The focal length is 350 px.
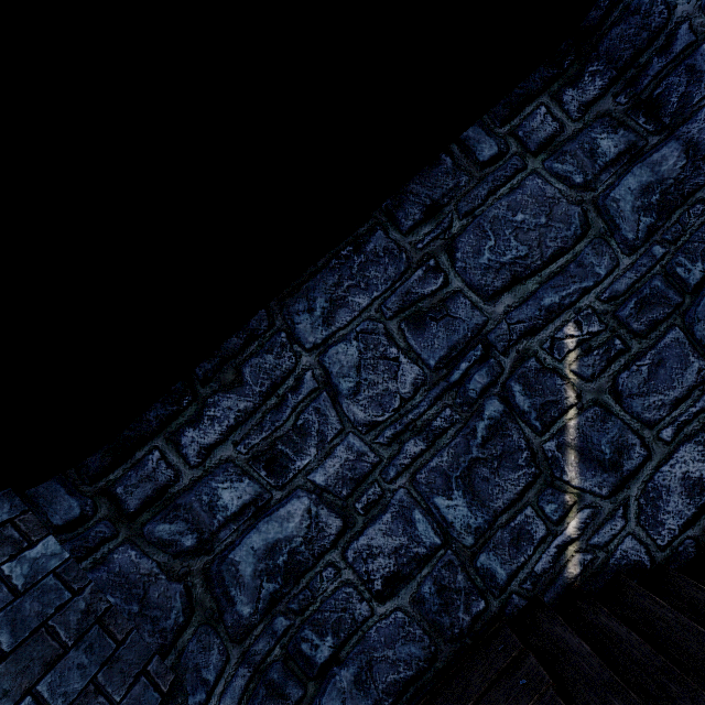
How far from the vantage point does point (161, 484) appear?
2889 mm

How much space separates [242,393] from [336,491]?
1.14 metres

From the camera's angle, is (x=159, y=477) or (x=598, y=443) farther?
(x=598, y=443)

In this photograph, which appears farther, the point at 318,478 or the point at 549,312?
the point at 549,312

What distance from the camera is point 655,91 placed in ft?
10.4

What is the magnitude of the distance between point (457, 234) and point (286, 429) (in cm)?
229

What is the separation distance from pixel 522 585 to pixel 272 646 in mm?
2109

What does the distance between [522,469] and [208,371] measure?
2.82 m

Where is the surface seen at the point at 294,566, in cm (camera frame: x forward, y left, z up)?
(289, 47, -176)

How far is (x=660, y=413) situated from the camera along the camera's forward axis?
3.16 metres

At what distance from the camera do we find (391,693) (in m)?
2.86

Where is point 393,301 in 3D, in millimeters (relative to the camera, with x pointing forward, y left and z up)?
(3111, -365, 452)

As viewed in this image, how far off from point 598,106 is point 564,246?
1423 mm

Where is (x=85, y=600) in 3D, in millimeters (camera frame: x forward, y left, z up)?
(2018, 1529, -1422)

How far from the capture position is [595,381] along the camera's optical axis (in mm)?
3150

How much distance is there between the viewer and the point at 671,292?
10.7ft

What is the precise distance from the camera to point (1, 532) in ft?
6.40

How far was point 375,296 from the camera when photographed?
3.11 meters

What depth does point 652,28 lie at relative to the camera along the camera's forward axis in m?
2.97

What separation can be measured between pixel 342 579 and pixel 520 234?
339 centimetres
